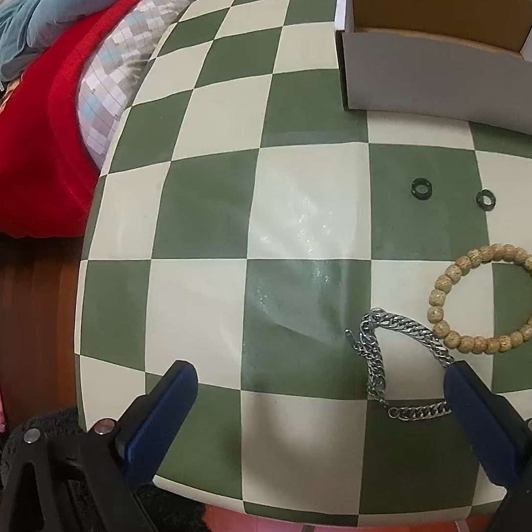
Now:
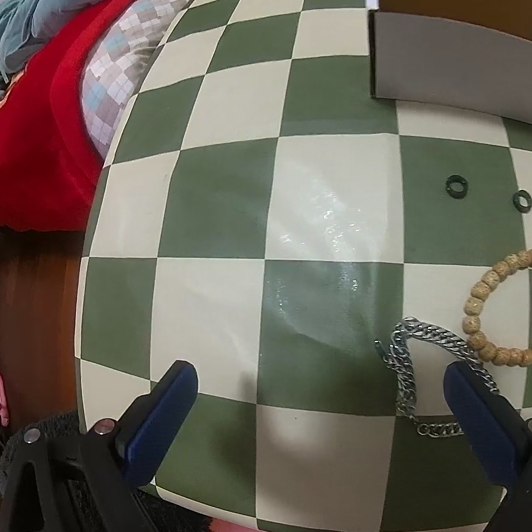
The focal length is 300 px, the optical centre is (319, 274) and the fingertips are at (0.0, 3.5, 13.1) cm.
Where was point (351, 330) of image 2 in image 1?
[324, 320]
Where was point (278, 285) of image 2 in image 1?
[258, 282]
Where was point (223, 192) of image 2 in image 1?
[210, 199]
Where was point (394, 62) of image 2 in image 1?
[363, 78]
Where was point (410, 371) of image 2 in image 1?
[378, 357]
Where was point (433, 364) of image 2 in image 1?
[400, 351]
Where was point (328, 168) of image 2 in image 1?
[304, 175]
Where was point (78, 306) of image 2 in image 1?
[78, 306]
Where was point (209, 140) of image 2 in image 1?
[197, 151]
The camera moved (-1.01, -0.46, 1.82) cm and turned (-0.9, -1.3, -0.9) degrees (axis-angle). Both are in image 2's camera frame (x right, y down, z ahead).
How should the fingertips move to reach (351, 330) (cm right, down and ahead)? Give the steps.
Same point in image 1: (324, 320)
Lens distortion: small
With the camera's turn undone = (324, 320) rotated by (0.9, 1.3, 0.9) degrees = (330, 315)
Disparity in x = 330 - 351 = -21 px
Pixels from centre = 330 - 319 = 11 px
Depth = (focal length * move right - pixels from centre * move ahead) / disparity = (300 * (-1.01) - 11 * 1.82) / (-21) = (-303 - 20.02) / (-21) = -323.02 / (-21) = 15.4 cm
Right of the camera = (x - centre x) * depth / focal length = (351 - 319) * 15.4 / 300 = 1.6 cm
Down from the camera = (y - centre y) * depth / focal length = (330 - 274) * 15.4 / 300 = 2.9 cm
Offset = (right, down, depth) - fingertips = (1.6, 2.9, 15.4) - (0.0, 3.5, 13.1) = (1.6, -0.6, 2.3) cm
If I closed now, would that point be between the fingertips? no
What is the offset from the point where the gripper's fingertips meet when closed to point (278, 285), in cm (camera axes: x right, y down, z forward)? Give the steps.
Same point in image 1: (258, 282)
Lens distortion: small
With the camera's turn undone = (258, 282) rotated by (0.9, 1.3, 0.9) degrees = (265, 276)
Disparity in x = 265 - 278 = -13 px
Pixels from centre = 265 - 319 = -54 px
Depth = (focal length * move right - pixels from centre * move ahead) / disparity = (300 * (-1.01) - (-54) * 1.82) / (-13) = (-303 - (-98.28)) / (-13) = -204.72 / (-13) = 15.7 cm
Right of the camera = (x - centre x) * depth / focal length = (278 - 319) * 15.7 / 300 = -2.1 cm
Down from the camera = (y - centre y) * depth / focal length = (285 - 274) * 15.7 / 300 = 0.6 cm
Offset = (right, down, depth) - fingertips = (-2.1, 0.6, 15.7) - (0.0, 3.5, 13.1) = (-2.1, -2.9, 2.6) cm
If I closed now, would that point be between the fingertips? no
